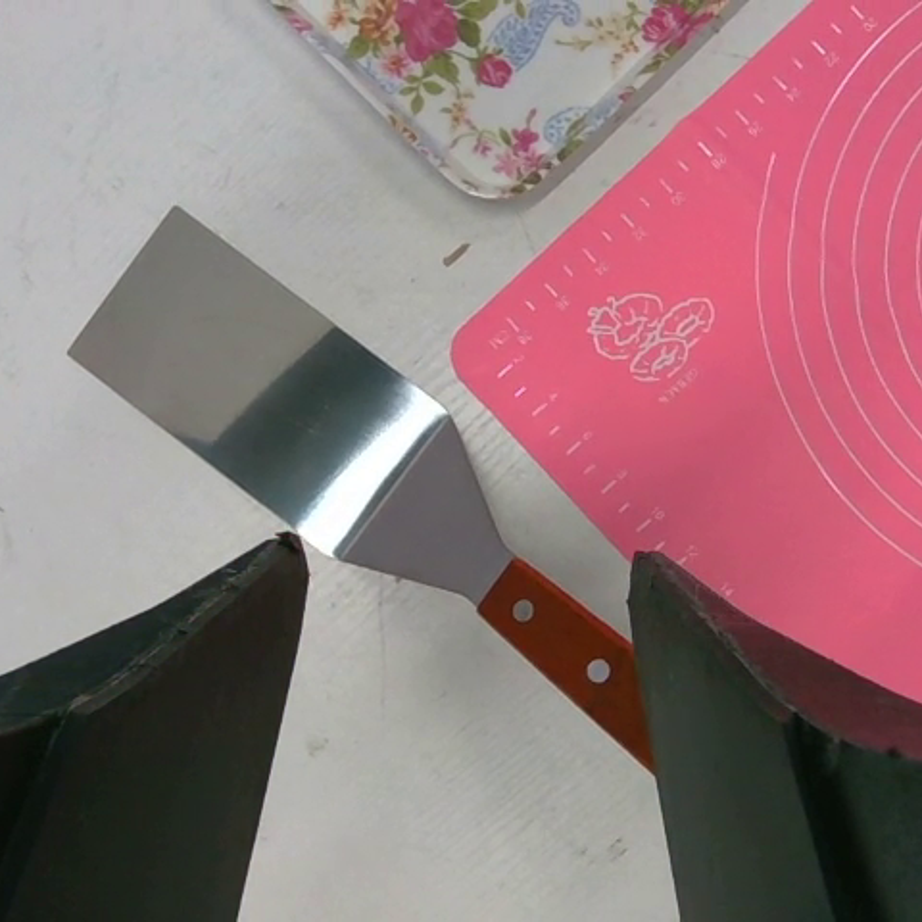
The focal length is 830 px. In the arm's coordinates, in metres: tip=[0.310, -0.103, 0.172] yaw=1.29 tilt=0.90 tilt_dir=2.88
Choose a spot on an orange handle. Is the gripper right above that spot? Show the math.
Orange handle: at (554, 632)
Spot straight below the gripper: (490, 527)
Error right in the picture ≈ 0.021 m
Error up in the picture ≈ -0.030 m
Picture right, in the arm's axes = (cos(yaw), sin(yaw)) = (cos(1.29), sin(1.29)) = (0.277, 0.961)
Picture up, in the arm's axes = (-sin(yaw), cos(yaw)) = (-0.961, 0.277)
Move = error right * picture right + error up * picture up = 0.021 * (0.277, 0.961) + (-0.030) * (-0.961, 0.277) = (0.035, 0.012) m
New position = tip + move = (0.310, -0.103) + (0.035, 0.012) = (0.345, -0.091) m
Distance to move = sqrt(0.035^2 + 0.012^2) = 0.037 m
Lined up (within 0.02 m)? 0.037 >= 0.02, so no
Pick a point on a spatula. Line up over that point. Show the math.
Spatula: at (216, 350)
Spot straight below the gripper: (490, 527)
Error right in the picture ≈ -0.105 m
Error up in the picture ≈ 0.065 m
Picture right, in the arm's axes = (cos(yaw), sin(yaw)) = (cos(1.29), sin(1.29)) = (0.277, 0.961)
Picture up, in the arm's axes = (-sin(yaw), cos(yaw)) = (-0.961, 0.277)
Move = error right * picture right + error up * picture up = -0.105 * (0.277, 0.961) + 0.065 * (-0.961, 0.277) = (-0.092, -0.083) m
New position = tip + move = (0.310, -0.103) + (-0.092, -0.083) = (0.218, -0.186) m
Distance to move = sqrt((-0.092)^2 + (-0.083)^2) = 0.124 m
Lined up to begin with (within 0.02 m)? 0.124 >= 0.02, so no
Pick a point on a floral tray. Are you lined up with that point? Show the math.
Floral tray: at (498, 77)
Spot straight below the gripper: (490, 527)
Error right in the picture ≈ 0.002 m
Error up in the picture ≈ 0.166 m
Picture right, in the arm's axes = (cos(yaw), sin(yaw)) = (cos(1.29), sin(1.29)) = (0.277, 0.961)
Picture up, in the arm's axes = (-sin(yaw), cos(yaw)) = (-0.961, 0.277)
Move = error right * picture right + error up * picture up = 0.002 * (0.277, 0.961) + 0.166 * (-0.961, 0.277) = (-0.159, 0.048) m
New position = tip + move = (0.310, -0.103) + (-0.159, 0.048) = (0.151, -0.055) m
Distance to move = sqrt((-0.159)^2 + 0.048^2) = 0.166 m
Lined up (within 0.02 m)? 0.166 >= 0.02, so no
